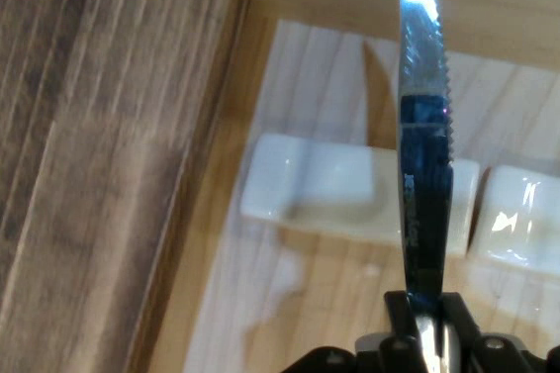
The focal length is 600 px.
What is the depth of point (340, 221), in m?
0.269
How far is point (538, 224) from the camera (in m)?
0.252
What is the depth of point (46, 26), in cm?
20.2
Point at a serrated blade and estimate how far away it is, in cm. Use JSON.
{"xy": [429, 207], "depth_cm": 16.2}
